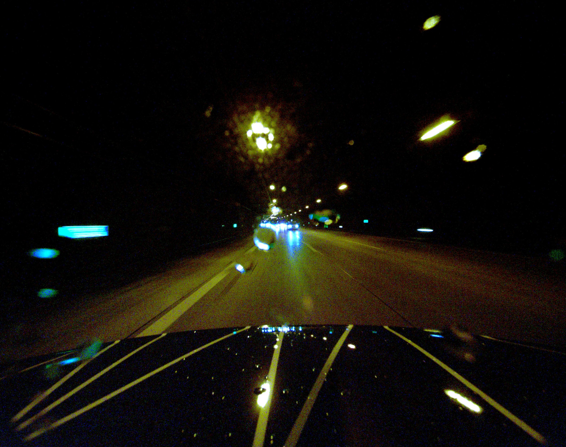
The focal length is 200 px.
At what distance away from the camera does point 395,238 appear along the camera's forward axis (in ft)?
54.1

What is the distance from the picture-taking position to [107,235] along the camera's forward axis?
20.8ft

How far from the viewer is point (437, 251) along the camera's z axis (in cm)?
976

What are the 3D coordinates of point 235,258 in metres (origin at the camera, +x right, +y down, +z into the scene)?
(-2.38, 1.63, 9.76)

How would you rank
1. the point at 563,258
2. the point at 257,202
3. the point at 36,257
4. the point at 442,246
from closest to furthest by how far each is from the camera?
the point at 36,257 < the point at 563,258 < the point at 442,246 < the point at 257,202

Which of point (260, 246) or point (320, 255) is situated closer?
point (320, 255)

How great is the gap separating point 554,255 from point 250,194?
72.2ft

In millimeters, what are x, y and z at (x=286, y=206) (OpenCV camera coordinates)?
(558, -4012, 41718)

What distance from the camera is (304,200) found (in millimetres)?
29494

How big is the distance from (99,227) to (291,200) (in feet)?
82.0

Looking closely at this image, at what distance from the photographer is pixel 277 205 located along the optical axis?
39.1 m

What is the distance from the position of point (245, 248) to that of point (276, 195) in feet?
38.1

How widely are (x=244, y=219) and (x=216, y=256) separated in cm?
1947

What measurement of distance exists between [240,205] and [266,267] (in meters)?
18.8

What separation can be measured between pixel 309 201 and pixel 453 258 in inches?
961

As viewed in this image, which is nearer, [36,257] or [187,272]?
[36,257]

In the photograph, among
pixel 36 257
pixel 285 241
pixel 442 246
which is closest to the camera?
pixel 36 257

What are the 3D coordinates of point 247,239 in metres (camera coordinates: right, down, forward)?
(-4.12, 1.52, 22.14)

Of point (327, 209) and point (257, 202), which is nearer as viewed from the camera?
point (257, 202)

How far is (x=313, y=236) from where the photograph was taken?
2287 centimetres

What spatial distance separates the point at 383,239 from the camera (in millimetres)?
16863

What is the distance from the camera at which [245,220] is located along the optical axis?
3132cm

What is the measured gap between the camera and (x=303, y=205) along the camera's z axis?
40.4m
